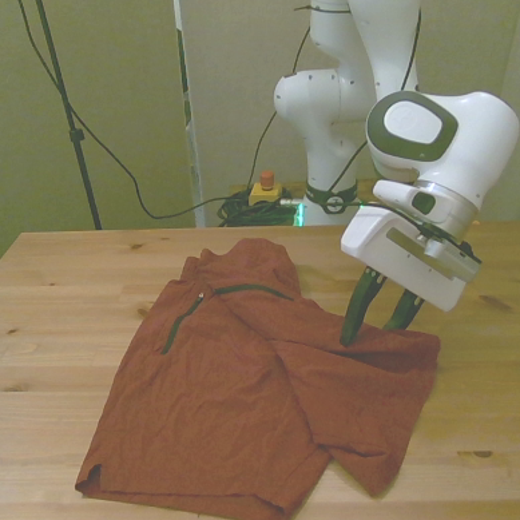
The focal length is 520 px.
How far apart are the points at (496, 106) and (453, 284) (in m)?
0.224
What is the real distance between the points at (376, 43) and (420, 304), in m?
0.377
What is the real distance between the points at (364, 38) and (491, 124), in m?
0.245
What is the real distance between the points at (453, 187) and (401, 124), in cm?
9.8
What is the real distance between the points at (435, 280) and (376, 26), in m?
0.360
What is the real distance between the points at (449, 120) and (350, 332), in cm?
27.8
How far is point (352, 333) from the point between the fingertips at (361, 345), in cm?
3.7
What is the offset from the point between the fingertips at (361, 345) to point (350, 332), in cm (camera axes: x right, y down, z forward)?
-1.9, -2.1, -2.9
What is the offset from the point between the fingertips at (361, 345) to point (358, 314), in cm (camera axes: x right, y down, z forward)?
-1.0, -4.3, -3.2
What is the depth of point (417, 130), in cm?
62.3
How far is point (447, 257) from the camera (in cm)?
66.4
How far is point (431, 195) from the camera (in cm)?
61.3
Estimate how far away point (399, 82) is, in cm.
76.0
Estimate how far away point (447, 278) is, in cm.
67.6
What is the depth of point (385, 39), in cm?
73.9
